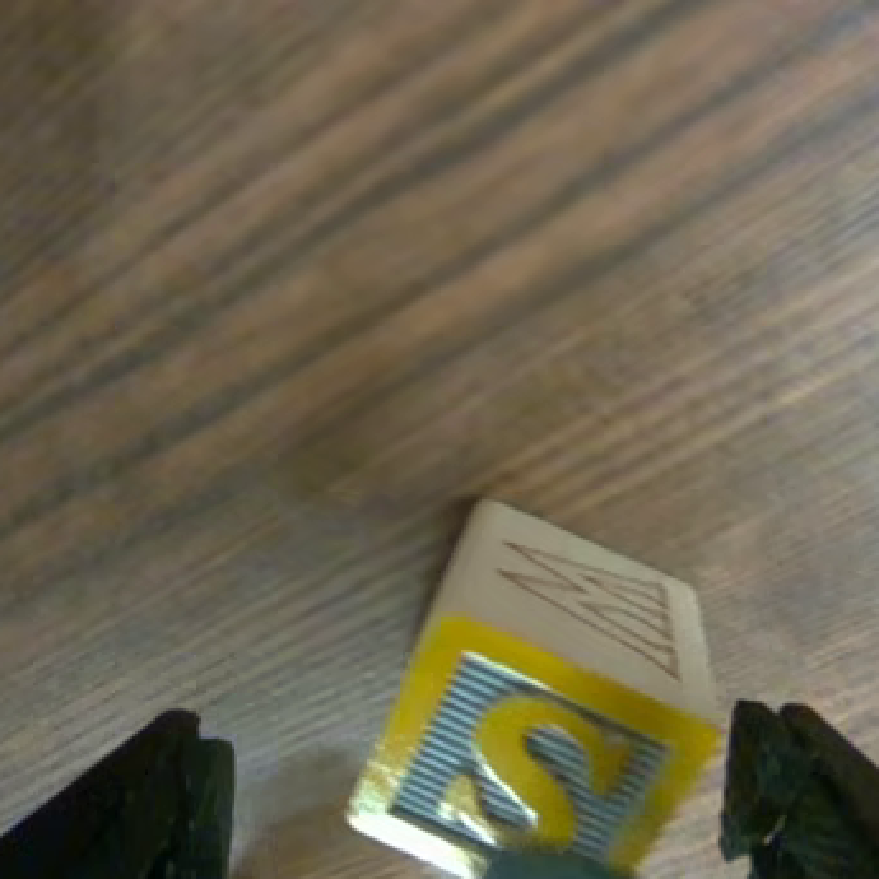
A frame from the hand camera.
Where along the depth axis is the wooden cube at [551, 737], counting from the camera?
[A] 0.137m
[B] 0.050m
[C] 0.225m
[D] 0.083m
D

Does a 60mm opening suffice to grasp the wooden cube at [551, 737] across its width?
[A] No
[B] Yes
B

